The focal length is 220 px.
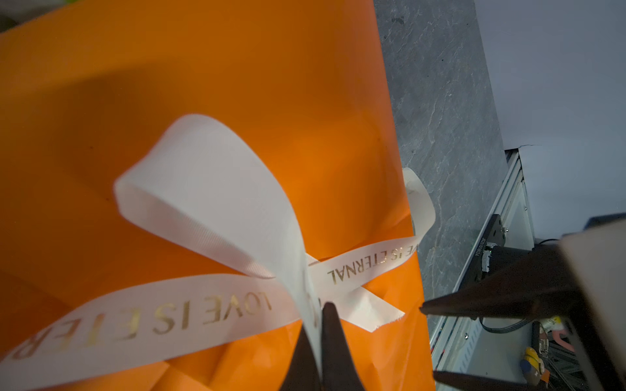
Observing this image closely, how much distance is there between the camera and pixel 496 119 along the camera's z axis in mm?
466

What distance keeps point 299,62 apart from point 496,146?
51.4cm

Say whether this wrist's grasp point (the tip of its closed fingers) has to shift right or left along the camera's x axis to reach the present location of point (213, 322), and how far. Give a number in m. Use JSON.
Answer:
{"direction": "left", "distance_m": 0.047}

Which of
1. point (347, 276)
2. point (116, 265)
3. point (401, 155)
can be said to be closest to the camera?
point (116, 265)

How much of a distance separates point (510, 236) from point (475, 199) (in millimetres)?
213

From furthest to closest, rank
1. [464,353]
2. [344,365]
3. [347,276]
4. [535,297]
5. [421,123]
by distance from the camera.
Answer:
[464,353] → [421,123] → [347,276] → [535,297] → [344,365]

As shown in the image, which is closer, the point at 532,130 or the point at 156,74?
the point at 156,74

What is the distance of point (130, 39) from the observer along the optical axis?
0.081 m

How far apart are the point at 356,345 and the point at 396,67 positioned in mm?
276

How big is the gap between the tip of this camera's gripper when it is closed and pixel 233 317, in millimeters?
41

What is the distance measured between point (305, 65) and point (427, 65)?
0.850ft

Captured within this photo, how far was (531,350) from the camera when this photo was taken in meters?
0.546

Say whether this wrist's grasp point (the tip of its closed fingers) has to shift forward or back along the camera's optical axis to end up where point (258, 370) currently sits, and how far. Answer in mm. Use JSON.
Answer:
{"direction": "forward", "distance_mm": 20}

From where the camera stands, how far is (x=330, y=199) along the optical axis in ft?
0.499

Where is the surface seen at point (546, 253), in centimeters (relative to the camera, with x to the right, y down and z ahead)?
(11.4, 2.9, 10.9)

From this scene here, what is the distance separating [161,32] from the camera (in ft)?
0.281

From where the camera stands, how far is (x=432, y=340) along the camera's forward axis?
0.308 metres

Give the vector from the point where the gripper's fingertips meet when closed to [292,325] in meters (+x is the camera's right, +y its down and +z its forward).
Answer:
(-0.013, 0.021, 0.034)

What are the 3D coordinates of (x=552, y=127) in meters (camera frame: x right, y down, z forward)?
(0.527, -0.136, 0.491)

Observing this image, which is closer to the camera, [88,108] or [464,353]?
[88,108]

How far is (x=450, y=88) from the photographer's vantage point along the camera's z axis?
344 millimetres

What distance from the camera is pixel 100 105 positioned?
0.078 metres

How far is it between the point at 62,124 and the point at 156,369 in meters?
0.092

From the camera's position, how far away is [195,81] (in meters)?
0.094

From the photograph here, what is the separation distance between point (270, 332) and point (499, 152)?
572mm

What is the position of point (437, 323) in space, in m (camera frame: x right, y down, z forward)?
(0.175, 0.177, 0.317)

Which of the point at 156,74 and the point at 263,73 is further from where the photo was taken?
the point at 263,73
